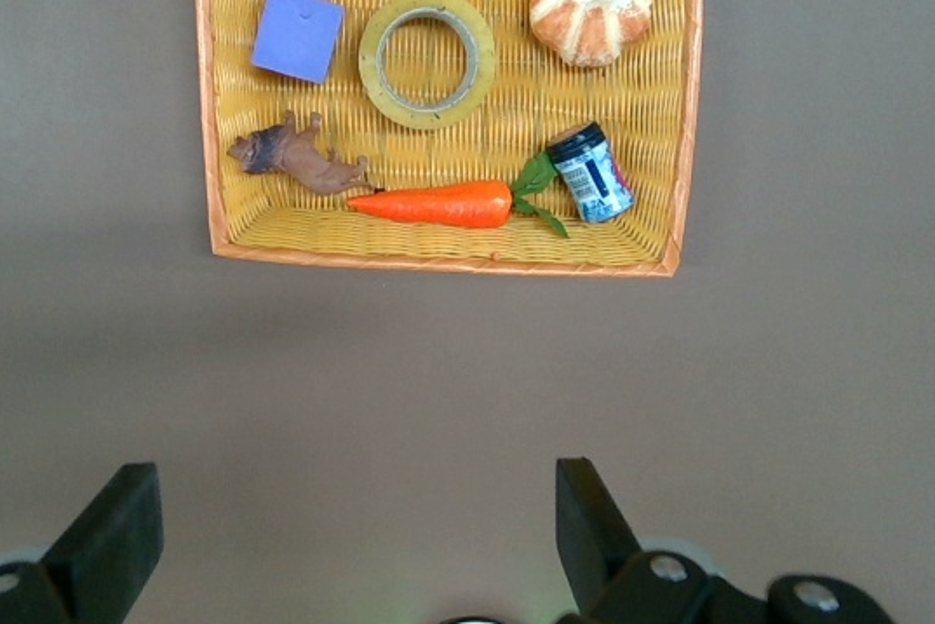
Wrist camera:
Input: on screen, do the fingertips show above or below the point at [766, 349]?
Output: Below
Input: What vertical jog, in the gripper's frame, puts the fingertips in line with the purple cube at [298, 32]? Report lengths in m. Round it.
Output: 0.17 metres up
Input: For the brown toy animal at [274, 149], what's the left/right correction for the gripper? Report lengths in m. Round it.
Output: 0.09 metres left
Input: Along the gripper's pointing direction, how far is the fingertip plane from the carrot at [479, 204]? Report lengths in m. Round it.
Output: 0.42 metres
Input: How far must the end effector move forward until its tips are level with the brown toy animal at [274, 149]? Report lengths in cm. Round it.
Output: 40 centimetres
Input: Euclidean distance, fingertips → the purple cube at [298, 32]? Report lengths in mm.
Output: 423 millimetres
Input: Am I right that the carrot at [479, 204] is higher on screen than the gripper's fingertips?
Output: Yes
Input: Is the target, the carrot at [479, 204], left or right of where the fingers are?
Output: Right
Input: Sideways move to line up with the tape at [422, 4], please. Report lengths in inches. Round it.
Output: 1 inch right
